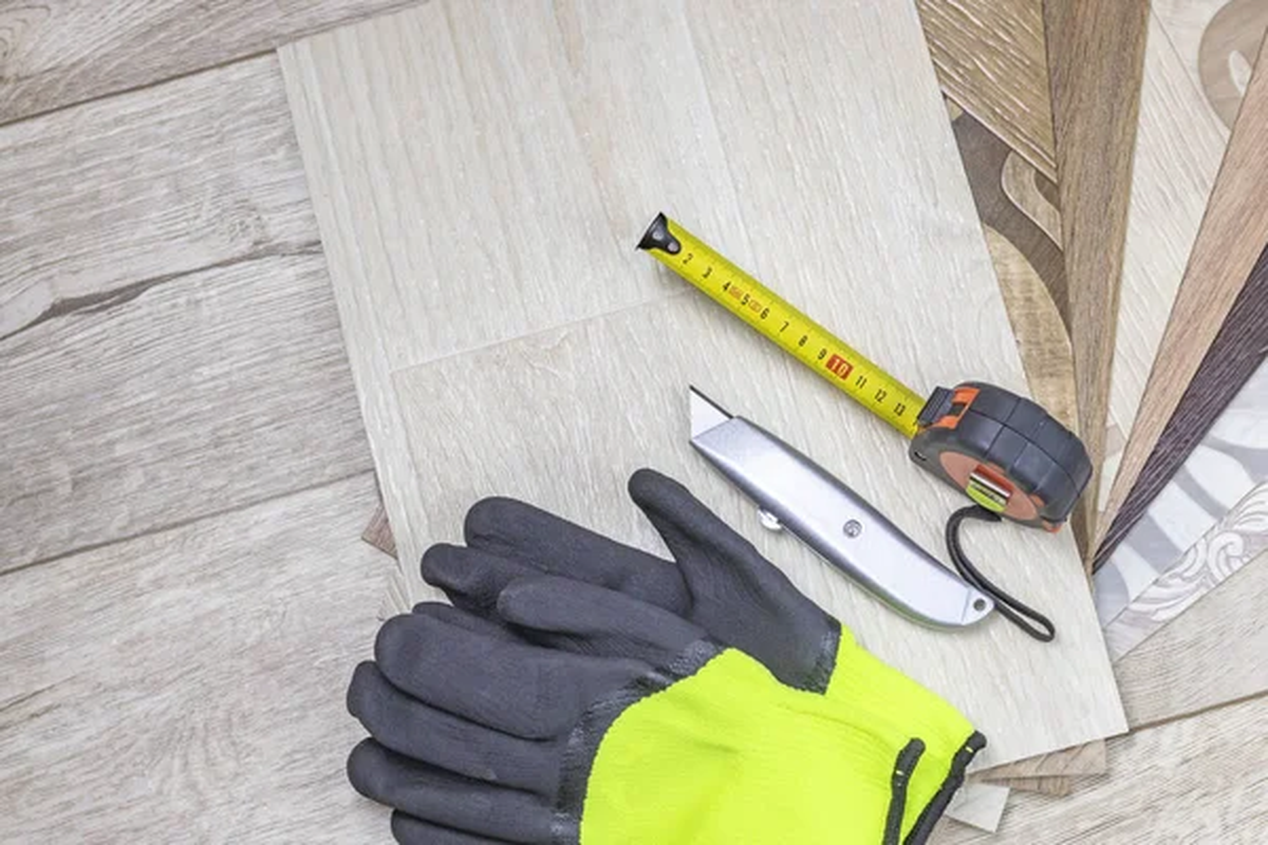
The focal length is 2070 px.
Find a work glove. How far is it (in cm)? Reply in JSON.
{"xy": [630, 571], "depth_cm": 86.7}
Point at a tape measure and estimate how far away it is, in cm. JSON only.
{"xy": [935, 425], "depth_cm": 85.2}
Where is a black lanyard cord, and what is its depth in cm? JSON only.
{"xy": [985, 586], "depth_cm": 86.9}
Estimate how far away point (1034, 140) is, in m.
0.91
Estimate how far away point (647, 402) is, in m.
0.89
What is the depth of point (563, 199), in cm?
90.8
